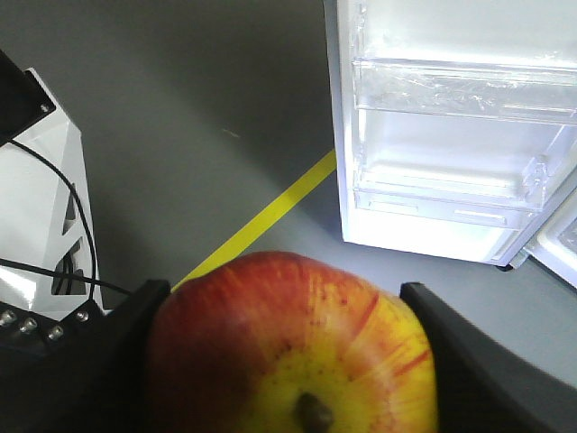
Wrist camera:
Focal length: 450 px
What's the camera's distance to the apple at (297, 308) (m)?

By my estimate, the apple at (297, 308) is 0.09 m from the camera.

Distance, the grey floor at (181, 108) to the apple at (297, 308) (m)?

A string stretched from the grey floor at (181, 108) to the apple at (297, 308) would measure 1.51 m.

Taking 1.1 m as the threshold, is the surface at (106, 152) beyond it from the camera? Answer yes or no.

yes

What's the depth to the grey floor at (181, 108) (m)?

The grey floor at (181, 108) appears at a camera distance of 1.51 m.

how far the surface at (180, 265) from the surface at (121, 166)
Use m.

The straight-line distance between the surface at (180, 265) and the surface at (121, 166) is 0.43 m.

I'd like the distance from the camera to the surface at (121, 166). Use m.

The surface at (121, 166) has a depth from the camera of 1.44 m.

